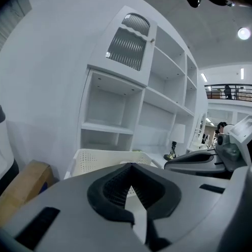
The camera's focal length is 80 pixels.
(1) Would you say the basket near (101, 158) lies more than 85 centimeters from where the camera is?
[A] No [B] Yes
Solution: A
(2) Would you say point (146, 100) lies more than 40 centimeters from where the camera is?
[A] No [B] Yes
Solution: B
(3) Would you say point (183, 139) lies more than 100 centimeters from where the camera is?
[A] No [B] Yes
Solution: A
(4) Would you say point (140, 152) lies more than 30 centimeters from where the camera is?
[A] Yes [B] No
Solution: A
